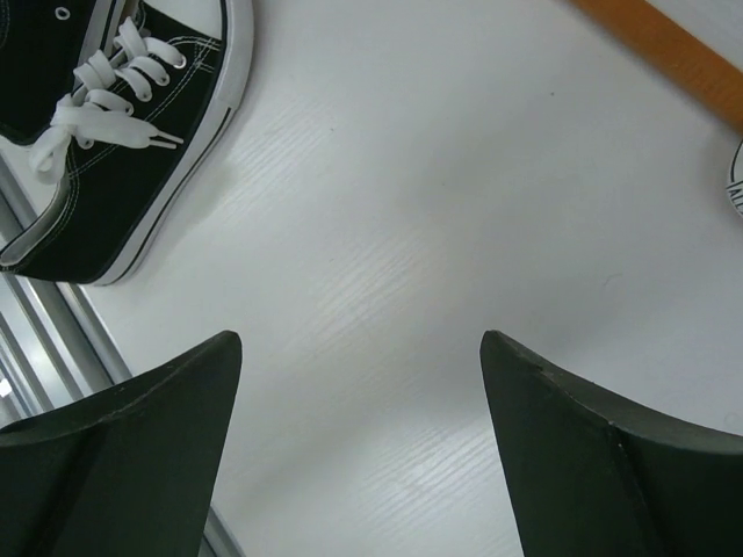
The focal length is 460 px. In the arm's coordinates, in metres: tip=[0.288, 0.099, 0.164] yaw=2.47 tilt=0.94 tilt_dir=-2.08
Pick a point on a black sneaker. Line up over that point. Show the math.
Black sneaker: at (117, 190)
Where the gripper would land: (413, 325)
Gap right in the image ≈ -0.197 m
Gap up in the image ≈ 0.090 m
Image right, in the arm's axes = (cos(yaw), sin(yaw)) = (cos(2.47), sin(2.47)) = (-0.783, 0.622)
Image up, in the arm's axes = (-sin(yaw), cos(yaw)) = (-0.622, -0.783)
Move = gap right × image right + gap up × image up = -0.197 × (-0.783, 0.622) + 0.090 × (-0.622, -0.783) = (0.098, -0.193) m
New position = tip + move = (0.288, 0.099) + (0.098, -0.193) = (0.386, -0.094) m
Length of the move = √(0.098² + (-0.193)²) = 0.216 m
Lined up before the move (within 0.02 m)? 0.216 ≥ 0.02, so no
